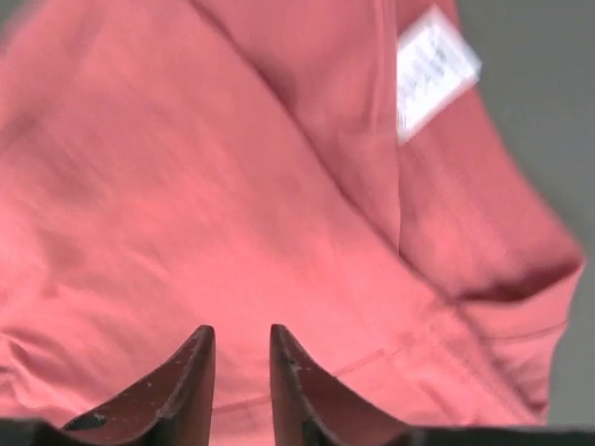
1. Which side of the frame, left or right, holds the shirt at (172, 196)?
left
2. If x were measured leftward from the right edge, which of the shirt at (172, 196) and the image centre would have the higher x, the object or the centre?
the object
